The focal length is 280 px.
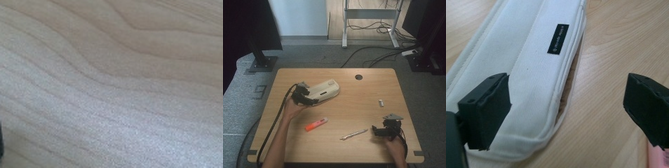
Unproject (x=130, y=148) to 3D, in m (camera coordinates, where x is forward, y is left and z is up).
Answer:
(0.097, -0.007, -0.022)

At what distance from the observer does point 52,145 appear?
0.098 meters

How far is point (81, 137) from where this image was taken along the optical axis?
9.9 centimetres

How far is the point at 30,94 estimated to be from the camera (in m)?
0.106

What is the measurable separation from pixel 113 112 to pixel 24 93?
0.035 meters

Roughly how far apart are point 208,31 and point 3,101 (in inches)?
3.41

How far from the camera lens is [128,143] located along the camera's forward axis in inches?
3.87

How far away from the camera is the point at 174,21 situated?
12.1 cm

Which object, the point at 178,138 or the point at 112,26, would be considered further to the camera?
the point at 112,26

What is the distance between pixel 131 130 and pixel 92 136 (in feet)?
0.045

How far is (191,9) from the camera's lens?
0.123 meters

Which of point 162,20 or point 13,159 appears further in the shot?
point 162,20

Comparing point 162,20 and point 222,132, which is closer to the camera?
point 222,132

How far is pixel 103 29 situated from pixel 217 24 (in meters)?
0.049

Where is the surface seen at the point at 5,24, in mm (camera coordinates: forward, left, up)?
(121, 45, 26)

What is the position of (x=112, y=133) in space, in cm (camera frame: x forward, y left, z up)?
(10.0, 0.0, -1.7)

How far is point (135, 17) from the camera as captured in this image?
0.122m

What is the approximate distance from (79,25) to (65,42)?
0.010m

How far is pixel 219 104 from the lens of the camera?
104mm

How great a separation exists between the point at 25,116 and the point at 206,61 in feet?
0.238

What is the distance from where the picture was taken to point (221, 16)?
0.399 ft
